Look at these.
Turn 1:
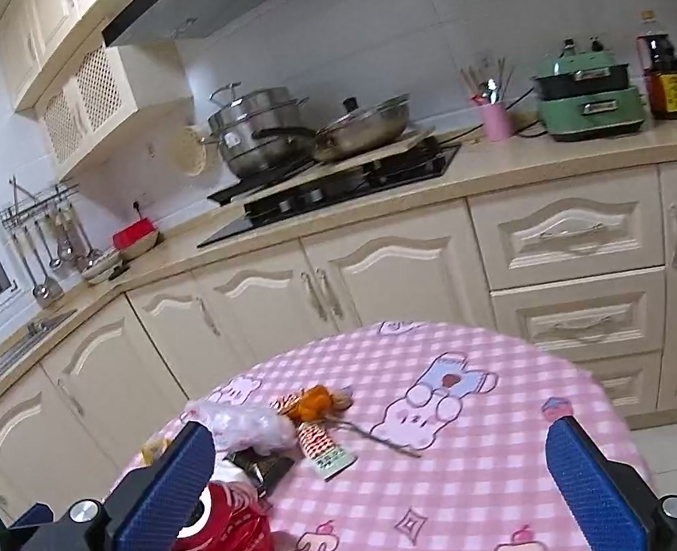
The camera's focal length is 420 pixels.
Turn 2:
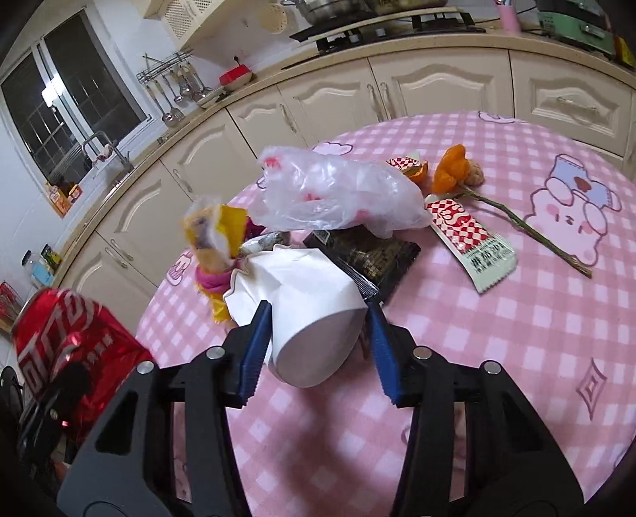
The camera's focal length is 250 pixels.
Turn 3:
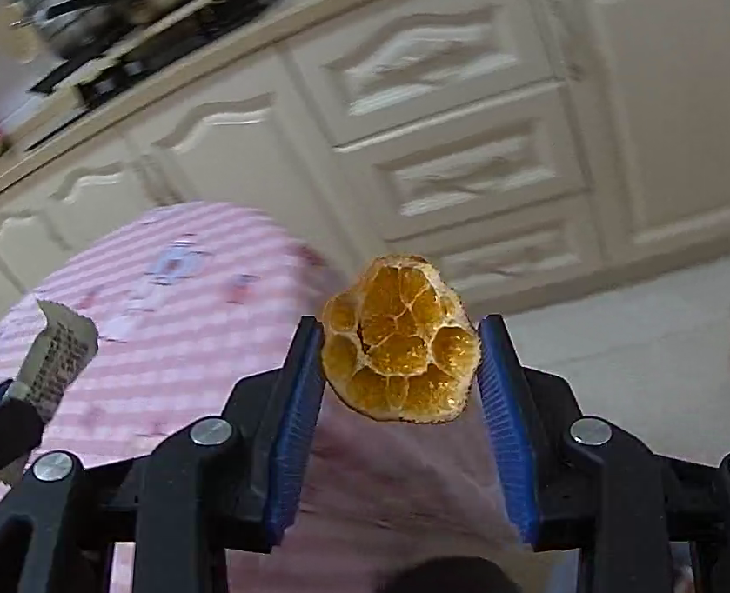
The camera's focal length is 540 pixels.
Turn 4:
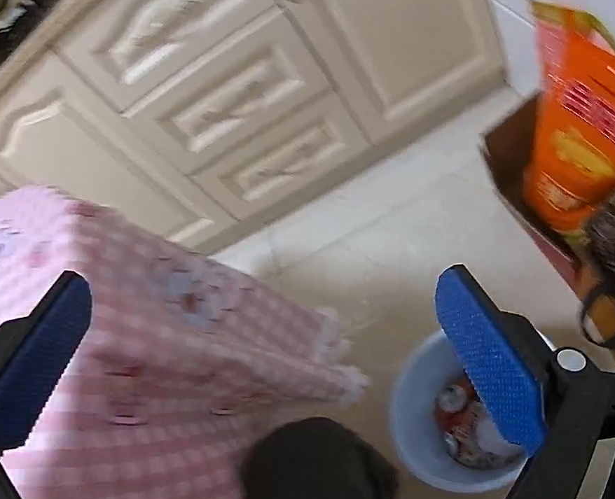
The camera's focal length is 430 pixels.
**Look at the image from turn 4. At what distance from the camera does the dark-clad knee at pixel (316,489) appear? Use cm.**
35.6

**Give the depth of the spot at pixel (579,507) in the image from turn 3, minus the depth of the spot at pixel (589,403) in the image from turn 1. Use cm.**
-21.9

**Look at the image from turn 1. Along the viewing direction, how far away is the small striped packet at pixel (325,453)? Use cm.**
35.3

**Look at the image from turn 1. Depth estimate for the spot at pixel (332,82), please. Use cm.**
132.6

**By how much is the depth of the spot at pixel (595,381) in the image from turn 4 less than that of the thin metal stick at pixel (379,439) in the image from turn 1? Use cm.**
28.7

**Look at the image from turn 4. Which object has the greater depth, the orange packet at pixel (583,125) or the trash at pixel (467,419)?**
trash

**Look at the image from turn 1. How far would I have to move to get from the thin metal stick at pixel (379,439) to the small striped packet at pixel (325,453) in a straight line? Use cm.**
5.1

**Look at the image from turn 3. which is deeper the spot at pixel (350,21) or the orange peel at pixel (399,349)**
spot at pixel (350,21)

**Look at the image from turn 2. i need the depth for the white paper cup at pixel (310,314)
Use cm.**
9.0

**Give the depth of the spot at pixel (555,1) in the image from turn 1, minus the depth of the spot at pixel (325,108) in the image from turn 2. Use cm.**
14.4

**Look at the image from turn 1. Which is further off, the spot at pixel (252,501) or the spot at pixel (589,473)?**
spot at pixel (252,501)

